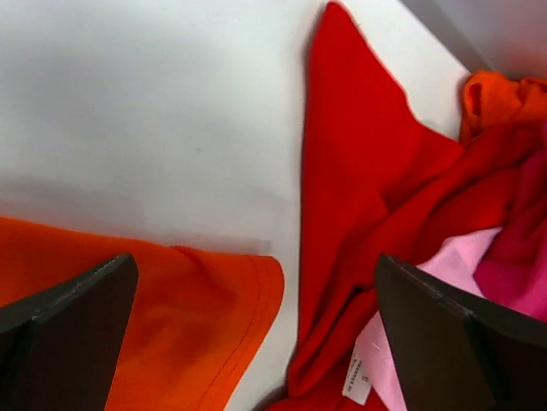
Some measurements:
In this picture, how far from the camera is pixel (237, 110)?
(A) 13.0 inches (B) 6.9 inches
(B) 6.9 inches

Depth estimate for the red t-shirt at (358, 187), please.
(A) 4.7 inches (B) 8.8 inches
(B) 8.8 inches

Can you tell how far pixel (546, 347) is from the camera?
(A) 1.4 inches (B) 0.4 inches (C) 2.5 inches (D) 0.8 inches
(C) 2.5 inches

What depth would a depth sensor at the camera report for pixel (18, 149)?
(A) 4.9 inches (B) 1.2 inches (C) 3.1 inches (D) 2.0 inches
(A) 4.9 inches

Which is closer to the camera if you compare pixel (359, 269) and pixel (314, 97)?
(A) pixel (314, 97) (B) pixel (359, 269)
(A) pixel (314, 97)

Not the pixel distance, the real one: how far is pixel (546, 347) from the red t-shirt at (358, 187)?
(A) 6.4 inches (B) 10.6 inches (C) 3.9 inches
(A) 6.4 inches

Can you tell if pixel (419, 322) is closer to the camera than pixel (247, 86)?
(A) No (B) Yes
(B) Yes

